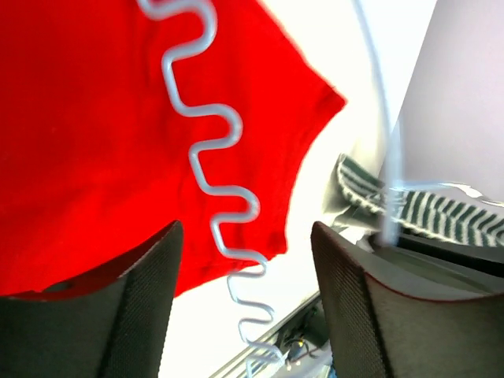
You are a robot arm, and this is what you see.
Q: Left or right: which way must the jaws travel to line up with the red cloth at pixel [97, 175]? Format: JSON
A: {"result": "left"}
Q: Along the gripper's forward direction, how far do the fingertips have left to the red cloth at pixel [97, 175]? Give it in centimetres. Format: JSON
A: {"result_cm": 3.1}
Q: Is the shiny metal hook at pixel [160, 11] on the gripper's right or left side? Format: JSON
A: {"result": "left"}
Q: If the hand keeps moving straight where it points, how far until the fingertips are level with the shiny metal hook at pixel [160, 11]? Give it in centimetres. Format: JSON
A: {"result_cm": 9.3}
